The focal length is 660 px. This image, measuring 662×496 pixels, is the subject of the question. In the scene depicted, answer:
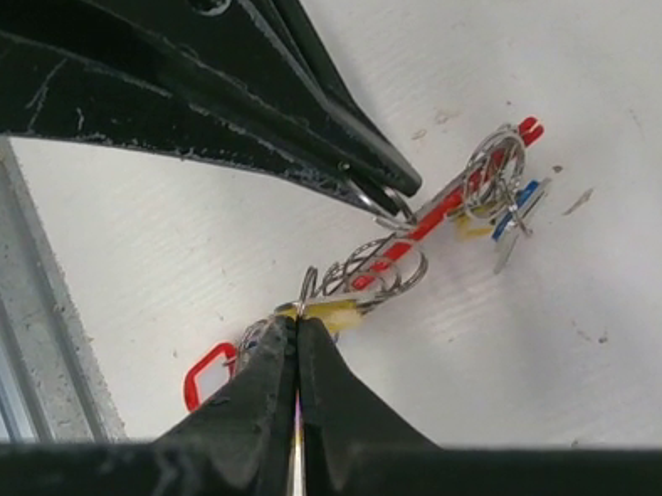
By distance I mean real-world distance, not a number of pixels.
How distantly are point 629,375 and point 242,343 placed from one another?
0.533 ft

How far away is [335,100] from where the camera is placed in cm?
17.2

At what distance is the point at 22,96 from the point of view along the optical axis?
11.0 centimetres

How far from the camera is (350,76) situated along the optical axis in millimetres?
302

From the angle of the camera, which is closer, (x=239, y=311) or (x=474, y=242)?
(x=474, y=242)

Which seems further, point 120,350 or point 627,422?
point 120,350

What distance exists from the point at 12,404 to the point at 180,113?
260mm

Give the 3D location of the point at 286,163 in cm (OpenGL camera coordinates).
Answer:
(-1.0, 1.9, -14.9)

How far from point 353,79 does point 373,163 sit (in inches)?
6.05

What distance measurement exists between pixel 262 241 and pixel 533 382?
133mm

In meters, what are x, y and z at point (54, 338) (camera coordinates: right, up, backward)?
(-0.141, -0.046, -0.327)

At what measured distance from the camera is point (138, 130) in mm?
130

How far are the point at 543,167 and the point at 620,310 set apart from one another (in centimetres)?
6.6

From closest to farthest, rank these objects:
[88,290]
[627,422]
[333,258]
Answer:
[627,422], [333,258], [88,290]

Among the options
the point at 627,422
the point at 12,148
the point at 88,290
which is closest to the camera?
the point at 627,422

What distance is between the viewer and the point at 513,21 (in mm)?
289

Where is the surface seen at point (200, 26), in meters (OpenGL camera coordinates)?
(-0.024, 0.041, -0.119)

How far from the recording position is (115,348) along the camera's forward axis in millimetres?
314

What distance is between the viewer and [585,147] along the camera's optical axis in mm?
276

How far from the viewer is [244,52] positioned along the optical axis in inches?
5.01

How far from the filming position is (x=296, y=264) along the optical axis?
29.9cm

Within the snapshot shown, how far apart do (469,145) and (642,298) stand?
0.094 m
